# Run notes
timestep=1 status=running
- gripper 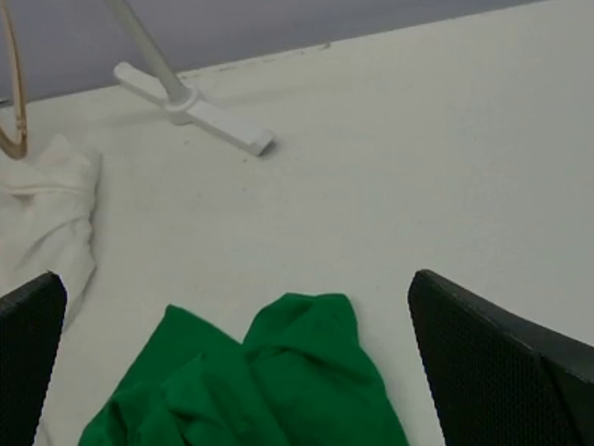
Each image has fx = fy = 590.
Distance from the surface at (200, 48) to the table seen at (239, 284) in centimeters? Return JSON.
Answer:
{"result_cm": 45.5}
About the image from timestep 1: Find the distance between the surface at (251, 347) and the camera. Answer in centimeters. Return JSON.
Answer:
{"result_cm": 53.1}
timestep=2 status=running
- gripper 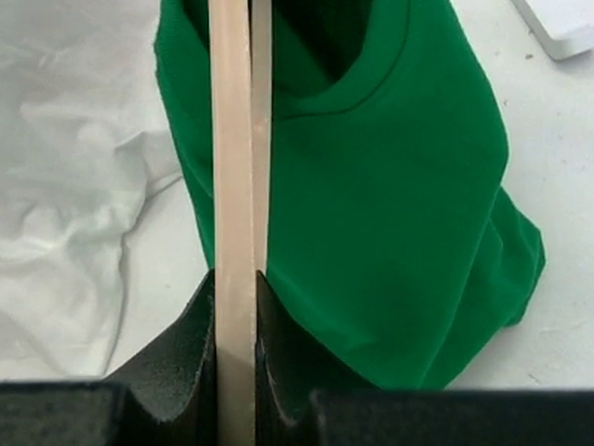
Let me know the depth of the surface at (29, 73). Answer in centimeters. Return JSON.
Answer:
{"result_cm": 45.7}
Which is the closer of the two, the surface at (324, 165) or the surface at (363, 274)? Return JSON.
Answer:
{"result": "surface at (324, 165)"}
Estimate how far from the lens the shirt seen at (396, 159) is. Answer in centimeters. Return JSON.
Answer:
{"result_cm": 21.9}
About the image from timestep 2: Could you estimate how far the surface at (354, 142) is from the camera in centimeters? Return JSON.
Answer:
{"result_cm": 20.6}
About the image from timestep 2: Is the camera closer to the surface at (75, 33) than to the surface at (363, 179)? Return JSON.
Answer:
{"result": false}
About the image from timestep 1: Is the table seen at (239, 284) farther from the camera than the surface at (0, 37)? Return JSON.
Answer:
{"result": false}
